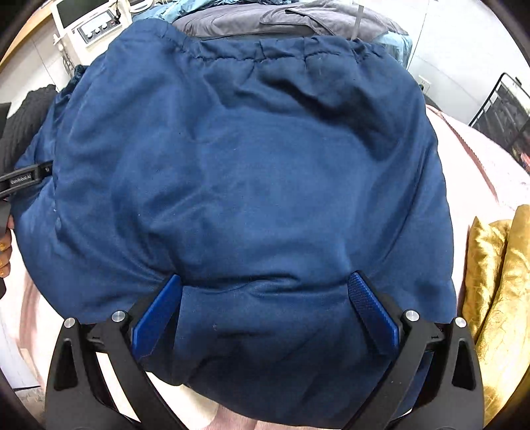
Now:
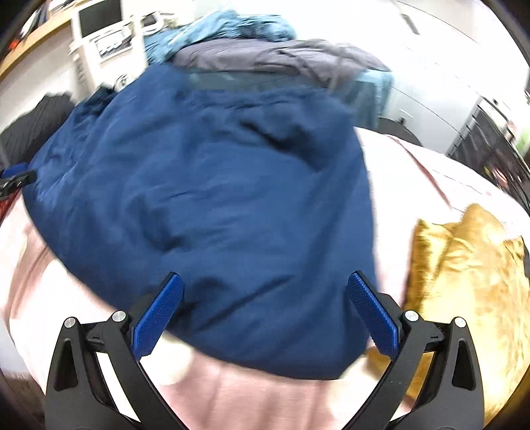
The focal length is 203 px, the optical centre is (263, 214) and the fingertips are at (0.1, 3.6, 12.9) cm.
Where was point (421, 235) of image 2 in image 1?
[479, 240]
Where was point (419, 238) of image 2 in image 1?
[477, 245]
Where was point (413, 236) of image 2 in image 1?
[470, 239]
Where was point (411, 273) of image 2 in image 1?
[467, 288]
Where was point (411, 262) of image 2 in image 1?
[467, 272]
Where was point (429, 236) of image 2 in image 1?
[485, 242]
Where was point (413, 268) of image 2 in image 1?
[470, 282]
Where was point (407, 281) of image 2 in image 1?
[463, 296]
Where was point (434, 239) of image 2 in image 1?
[490, 246]
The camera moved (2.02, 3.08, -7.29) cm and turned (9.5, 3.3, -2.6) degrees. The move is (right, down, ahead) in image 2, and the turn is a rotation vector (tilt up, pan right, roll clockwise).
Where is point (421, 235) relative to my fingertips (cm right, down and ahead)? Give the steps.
In image 1: (479, 240)
Lens distortion: too large to triangulate
Depth by eye: about 19.3 cm
Right of the camera: about 19.4 cm
Down from the camera: about 2.6 cm
Offset = (right, down, depth) - fingertips = (19.4, 2.6, 19.3) - (0.1, 3.6, 12.9) = (19.3, -1.0, 6.4) cm
If I closed now, would that point be between the fingertips? no
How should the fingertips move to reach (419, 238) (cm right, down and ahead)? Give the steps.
In image 1: (477, 245)
Lens distortion: too large to triangulate
Depth by eye: about 19.2 cm
Right of the camera: about 18.9 cm
Down from the camera: about 3.0 cm
Offset = (right, down, depth) - fingertips = (18.9, 3.0, 19.2) - (0.1, 3.6, 12.9) = (18.8, -0.6, 6.3) cm
If I closed now, would that point be between the fingertips? no
